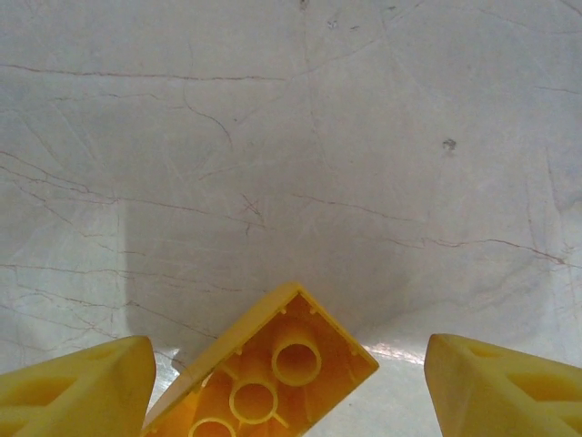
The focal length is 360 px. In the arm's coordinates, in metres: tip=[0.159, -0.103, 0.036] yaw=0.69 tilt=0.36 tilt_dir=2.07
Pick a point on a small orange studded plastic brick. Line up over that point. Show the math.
Small orange studded plastic brick: pixel (285, 363)
Where the gripper would land: (287, 347)
Error right in the image ≈ -0.001 m
Error up in the image ≈ -0.006 m
Image right, in the arm's axes = (cos(yaw), sin(yaw)) = (cos(0.69), sin(0.69)) = (0.771, 0.637)
Image up, in the arm's axes = (-sin(yaw), cos(yaw)) = (-0.637, 0.771)
Move = error right * image right + error up * image up = -0.001 * (0.771, 0.637) + (-0.006) * (-0.637, 0.771) = (0.003, -0.005) m
Target = tip + move = (0.159, -0.103) + (0.003, -0.005) = (0.162, -0.108) m
Distance to move = sqrt(0.003^2 + (-0.005)^2) = 0.006 m
Lined up before moving (within 0.02 m)? 0.006 < 0.02, so yes
